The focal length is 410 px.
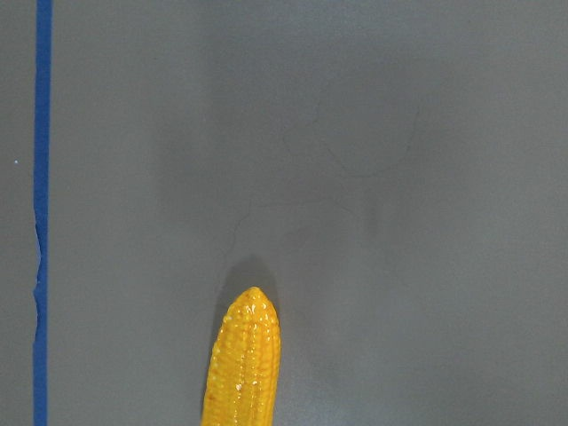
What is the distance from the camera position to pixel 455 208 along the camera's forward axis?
26.0cm

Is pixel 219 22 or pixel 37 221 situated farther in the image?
pixel 37 221

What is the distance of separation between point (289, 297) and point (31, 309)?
176 millimetres

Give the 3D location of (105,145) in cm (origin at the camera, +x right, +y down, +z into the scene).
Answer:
(-11.4, -4.2, 26.1)

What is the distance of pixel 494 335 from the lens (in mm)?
268

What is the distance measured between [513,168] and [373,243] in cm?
9.9

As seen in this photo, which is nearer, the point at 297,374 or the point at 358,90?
the point at 358,90

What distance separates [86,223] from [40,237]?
33mm

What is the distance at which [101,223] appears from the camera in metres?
0.27

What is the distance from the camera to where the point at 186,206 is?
0.869 ft

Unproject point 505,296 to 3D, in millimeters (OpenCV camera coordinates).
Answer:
(144, 56, 266)

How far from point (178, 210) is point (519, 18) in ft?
0.79

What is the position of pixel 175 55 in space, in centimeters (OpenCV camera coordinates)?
(-6.7, -9.6, 25.2)

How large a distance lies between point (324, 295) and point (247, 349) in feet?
0.20

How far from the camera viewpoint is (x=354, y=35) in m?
0.25

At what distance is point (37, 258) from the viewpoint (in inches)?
10.75

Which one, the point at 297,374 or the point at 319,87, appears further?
the point at 297,374

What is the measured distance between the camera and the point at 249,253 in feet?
0.88

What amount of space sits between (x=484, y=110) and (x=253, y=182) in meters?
0.15

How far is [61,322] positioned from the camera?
0.914 ft

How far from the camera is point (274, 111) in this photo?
0.26 metres
